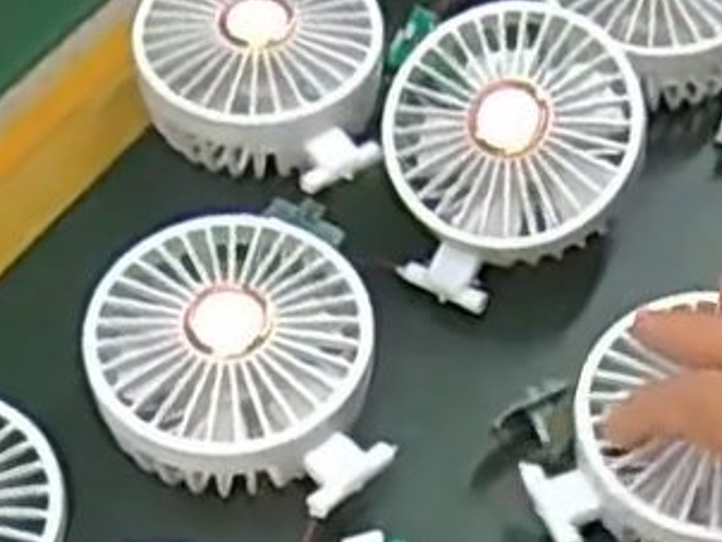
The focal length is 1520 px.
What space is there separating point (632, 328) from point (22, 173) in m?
0.232

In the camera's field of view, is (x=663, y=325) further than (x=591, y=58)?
No

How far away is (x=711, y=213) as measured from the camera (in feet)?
1.816

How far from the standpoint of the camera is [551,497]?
0.458 metres

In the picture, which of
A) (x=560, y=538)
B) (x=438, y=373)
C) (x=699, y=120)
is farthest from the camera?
(x=699, y=120)

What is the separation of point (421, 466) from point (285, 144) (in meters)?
0.125

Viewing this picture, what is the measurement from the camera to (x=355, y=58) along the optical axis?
541mm

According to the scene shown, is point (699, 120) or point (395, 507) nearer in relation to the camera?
point (395, 507)

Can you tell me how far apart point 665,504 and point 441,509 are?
0.077 metres

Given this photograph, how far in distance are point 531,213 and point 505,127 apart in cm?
3.1

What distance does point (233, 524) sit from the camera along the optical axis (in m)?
0.483

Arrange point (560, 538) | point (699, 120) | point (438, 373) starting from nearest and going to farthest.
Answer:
point (560, 538)
point (438, 373)
point (699, 120)

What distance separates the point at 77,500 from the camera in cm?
48.3

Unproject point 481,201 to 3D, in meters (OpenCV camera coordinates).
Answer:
(0.042, -0.024, 0.522)

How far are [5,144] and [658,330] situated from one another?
0.831 ft

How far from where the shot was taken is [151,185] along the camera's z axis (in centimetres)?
55.5

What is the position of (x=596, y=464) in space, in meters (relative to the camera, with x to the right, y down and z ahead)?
(0.070, 0.058, 0.450)

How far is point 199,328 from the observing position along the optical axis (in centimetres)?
47.4

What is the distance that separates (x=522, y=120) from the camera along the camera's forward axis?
1.657 ft

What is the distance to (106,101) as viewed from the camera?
0.577 metres

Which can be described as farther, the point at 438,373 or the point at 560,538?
the point at 438,373

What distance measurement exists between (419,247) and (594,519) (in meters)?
0.121

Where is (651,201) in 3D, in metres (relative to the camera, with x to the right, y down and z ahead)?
(0.107, -0.026, 0.558)
